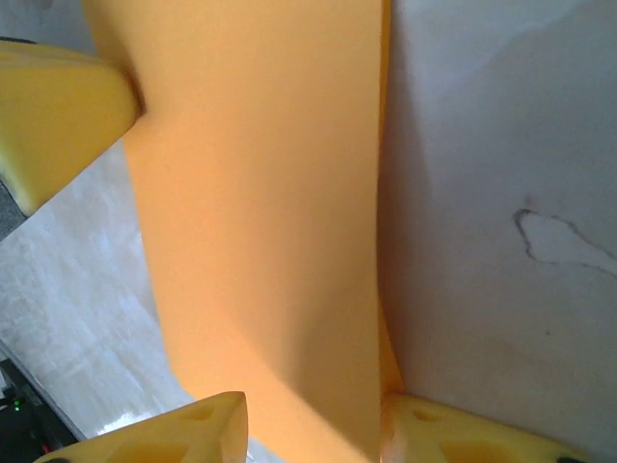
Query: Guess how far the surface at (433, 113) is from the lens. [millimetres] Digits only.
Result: 66
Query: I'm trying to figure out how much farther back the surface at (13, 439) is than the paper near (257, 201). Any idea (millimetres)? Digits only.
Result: 281
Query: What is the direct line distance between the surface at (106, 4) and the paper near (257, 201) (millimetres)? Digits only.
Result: 70
